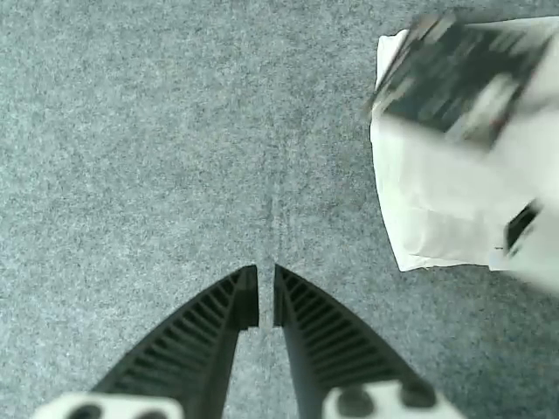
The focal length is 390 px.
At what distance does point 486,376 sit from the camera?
0.242 metres

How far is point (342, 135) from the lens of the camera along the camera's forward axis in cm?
26.2

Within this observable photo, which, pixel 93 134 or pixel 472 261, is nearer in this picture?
pixel 472 261

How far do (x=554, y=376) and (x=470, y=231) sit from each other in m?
0.102

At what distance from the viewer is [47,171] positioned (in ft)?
0.993

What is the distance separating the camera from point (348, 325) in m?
0.100

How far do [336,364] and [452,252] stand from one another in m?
0.177

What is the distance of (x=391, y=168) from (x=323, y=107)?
61mm

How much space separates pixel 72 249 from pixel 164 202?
82mm

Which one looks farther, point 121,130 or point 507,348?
point 121,130

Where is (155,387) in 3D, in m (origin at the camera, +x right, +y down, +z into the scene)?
(-0.025, 0.036, 0.080)

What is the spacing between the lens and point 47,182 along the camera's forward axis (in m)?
0.303

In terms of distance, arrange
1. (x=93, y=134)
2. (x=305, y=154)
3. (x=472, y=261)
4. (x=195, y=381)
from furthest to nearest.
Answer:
1. (x=93, y=134)
2. (x=305, y=154)
3. (x=472, y=261)
4. (x=195, y=381)

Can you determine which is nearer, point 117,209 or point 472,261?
point 472,261

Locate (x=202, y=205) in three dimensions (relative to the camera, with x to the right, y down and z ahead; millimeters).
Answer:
(-54, -3, 279)

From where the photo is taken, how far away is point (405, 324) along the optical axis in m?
0.252

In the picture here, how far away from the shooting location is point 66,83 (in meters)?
0.302

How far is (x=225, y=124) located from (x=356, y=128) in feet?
0.297

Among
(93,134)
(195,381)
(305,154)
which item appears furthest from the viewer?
(93,134)

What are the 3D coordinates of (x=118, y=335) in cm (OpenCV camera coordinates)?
(-11.6, 9.2, 28.8)

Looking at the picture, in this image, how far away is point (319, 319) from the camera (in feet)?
0.342

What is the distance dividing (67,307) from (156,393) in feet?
0.847

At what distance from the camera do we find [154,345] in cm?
9.3
